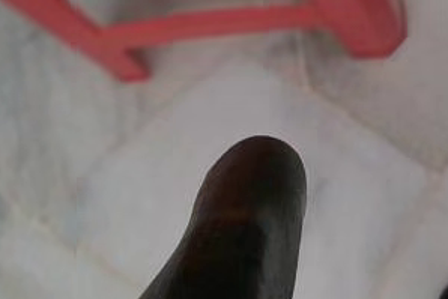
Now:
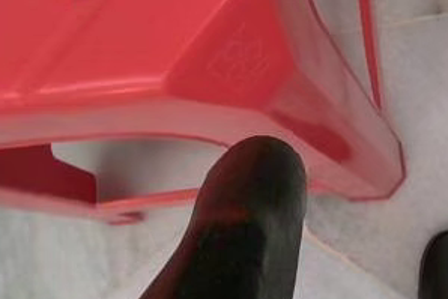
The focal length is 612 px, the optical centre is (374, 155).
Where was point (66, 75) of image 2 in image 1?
out of view
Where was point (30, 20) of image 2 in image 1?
out of view
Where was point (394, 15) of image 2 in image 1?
out of view
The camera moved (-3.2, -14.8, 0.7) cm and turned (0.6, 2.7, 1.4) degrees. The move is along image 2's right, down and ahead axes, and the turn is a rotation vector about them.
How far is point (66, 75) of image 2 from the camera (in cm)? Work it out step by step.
Same point in image 1: out of view, so can't triangulate
Depth ≈ 22.2 cm
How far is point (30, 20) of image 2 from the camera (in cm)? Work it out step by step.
Same point in image 1: out of view, so can't triangulate
Depth ≈ 22.4 cm
